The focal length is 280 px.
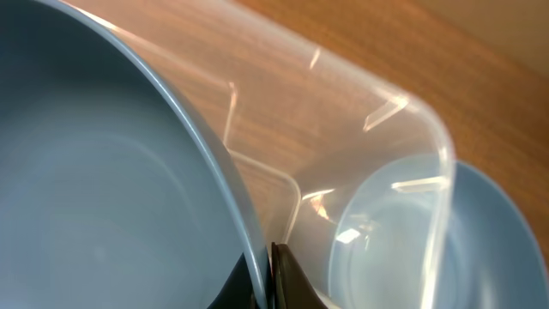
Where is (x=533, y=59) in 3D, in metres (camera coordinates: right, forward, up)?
(0.341, 0.360, 0.122)

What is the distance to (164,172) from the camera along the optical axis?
0.408ft

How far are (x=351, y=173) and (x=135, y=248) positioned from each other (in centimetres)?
18.9

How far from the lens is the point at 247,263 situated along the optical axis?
0.073 metres

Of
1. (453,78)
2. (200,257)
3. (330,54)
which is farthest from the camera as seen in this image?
(453,78)

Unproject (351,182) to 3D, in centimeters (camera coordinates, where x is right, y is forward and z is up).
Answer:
(7.2, 25.5, -2.7)

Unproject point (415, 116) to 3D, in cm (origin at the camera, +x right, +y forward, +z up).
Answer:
(15.4, 29.6, 4.0)

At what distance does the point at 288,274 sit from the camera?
6.8cm

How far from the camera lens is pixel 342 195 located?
0.249m

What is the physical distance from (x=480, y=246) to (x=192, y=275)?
268 millimetres

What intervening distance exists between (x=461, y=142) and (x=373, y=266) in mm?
176

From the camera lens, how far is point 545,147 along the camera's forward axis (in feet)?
1.126

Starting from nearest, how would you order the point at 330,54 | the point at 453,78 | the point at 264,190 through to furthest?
the point at 264,190 < the point at 330,54 < the point at 453,78

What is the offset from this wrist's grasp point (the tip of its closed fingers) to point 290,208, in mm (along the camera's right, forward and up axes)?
(16, 139, -11)

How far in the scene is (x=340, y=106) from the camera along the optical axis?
272mm

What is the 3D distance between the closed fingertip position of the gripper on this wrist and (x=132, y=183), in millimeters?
75

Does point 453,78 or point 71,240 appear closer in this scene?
point 71,240

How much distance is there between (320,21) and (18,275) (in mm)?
305

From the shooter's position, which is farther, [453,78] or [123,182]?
[453,78]

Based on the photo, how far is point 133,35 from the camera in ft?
0.761

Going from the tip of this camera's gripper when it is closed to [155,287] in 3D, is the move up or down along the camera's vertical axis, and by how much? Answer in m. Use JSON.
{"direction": "down", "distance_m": 0.027}

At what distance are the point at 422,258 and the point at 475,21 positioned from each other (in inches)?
11.48

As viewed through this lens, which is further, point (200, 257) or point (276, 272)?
point (200, 257)

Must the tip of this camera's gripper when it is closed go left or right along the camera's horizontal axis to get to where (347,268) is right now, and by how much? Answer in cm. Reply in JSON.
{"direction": "right", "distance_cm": 6.4}

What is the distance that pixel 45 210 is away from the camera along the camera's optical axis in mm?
131

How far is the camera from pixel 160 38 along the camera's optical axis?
238 millimetres

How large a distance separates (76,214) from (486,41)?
46.5 cm
